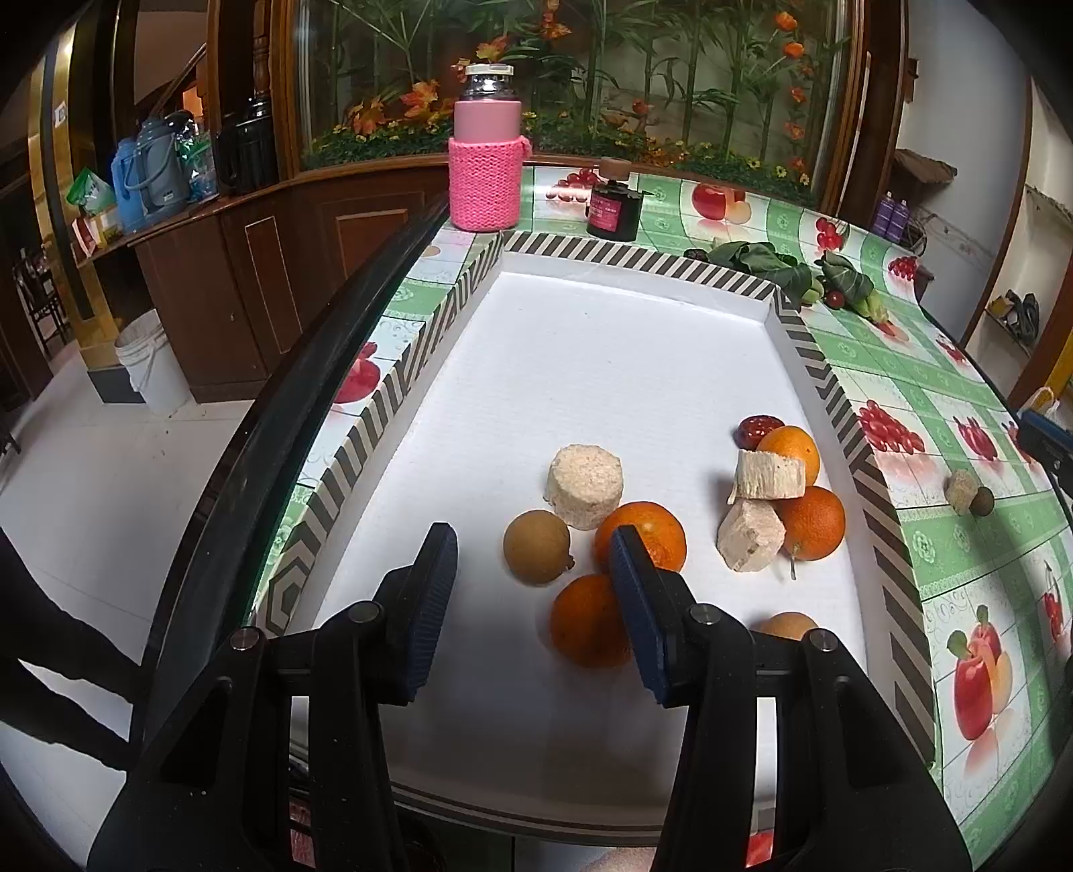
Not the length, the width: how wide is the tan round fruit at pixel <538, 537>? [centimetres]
2.1 centimetres

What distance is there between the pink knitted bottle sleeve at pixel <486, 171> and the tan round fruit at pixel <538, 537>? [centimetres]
34.4 centimetres

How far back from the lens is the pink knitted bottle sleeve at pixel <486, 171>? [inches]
12.7 inches

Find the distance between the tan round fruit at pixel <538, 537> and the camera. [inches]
4.9 inches

